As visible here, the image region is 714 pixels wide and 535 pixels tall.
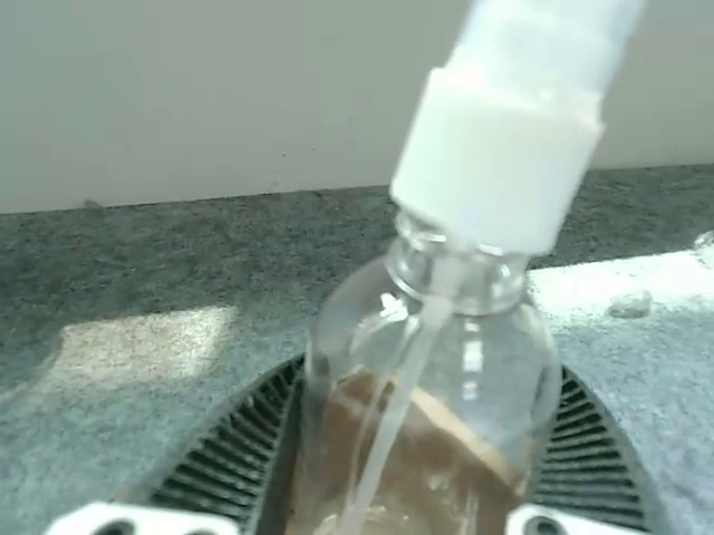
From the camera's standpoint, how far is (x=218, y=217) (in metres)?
0.271

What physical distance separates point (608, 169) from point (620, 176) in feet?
0.034

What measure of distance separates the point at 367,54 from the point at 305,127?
0.051m

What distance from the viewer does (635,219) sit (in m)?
0.282

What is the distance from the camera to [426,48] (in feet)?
0.870

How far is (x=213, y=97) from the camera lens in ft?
0.847

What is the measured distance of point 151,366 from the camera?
189mm

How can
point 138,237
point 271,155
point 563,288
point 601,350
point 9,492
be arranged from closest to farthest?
point 9,492
point 601,350
point 563,288
point 138,237
point 271,155

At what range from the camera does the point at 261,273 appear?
0.234 m

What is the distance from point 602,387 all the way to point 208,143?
0.223m

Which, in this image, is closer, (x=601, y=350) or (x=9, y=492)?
(x=9, y=492)

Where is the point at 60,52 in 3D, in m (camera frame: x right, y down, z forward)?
(-0.143, -0.100, 0.232)

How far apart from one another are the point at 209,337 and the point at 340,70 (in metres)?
0.153

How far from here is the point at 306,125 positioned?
0.276 metres

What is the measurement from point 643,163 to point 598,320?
176mm

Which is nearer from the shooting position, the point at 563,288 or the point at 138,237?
the point at 563,288

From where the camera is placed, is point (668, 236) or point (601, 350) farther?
point (668, 236)

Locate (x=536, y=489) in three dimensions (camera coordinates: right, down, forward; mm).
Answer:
(28, 37, 85)

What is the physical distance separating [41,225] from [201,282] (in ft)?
0.336

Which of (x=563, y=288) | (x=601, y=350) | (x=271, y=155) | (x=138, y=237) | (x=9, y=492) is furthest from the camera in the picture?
(x=271, y=155)

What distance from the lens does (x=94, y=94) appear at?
0.246m

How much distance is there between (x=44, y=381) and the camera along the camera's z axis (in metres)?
0.182

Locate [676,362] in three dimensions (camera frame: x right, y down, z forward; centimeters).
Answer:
(12.0, 3.7, 19.8)
